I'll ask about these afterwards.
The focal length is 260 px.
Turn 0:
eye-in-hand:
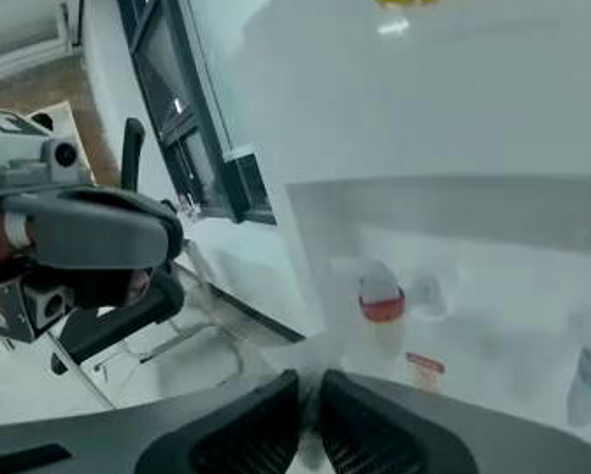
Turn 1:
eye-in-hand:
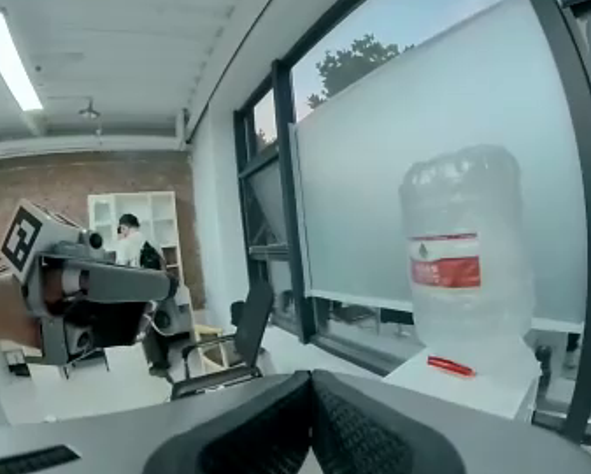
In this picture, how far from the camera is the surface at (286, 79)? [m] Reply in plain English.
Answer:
The z-distance from the camera to the surface at (286, 79) is 1.92 meters.
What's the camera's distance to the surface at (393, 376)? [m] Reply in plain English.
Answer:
The surface at (393, 376) is at a depth of 0.57 meters.
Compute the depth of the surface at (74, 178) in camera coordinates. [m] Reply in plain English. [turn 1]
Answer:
The surface at (74, 178) lies at roughly 2.69 meters from the camera.
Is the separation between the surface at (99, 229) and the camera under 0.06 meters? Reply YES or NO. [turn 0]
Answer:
NO
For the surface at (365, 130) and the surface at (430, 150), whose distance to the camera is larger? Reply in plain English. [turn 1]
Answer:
Comparing the surface at (365, 130) with the surface at (430, 150), the object at greater depth is the surface at (365, 130).
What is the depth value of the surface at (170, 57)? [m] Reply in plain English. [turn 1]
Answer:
The depth at the surface at (170, 57) is 2.00 meters.
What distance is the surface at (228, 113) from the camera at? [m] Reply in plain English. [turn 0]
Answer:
In camera coordinates, the surface at (228, 113) has a depth of 1.32 meters.
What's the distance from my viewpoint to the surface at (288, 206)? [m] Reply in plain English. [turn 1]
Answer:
The estimated depth of the surface at (288, 206) from the camera is 1.92 meters.
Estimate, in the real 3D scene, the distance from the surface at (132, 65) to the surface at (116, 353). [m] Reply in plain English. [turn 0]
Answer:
The surface at (116, 353) lies at a distance from the surface at (132, 65) of about 2.14 meters.
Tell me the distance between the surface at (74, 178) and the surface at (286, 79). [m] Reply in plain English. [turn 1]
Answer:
Measured in 3D, the distance from the surface at (74, 178) to the surface at (286, 79) is 2.77 meters.
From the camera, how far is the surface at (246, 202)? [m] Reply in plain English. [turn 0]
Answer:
The z-distance from the camera to the surface at (246, 202) is 1.59 meters.
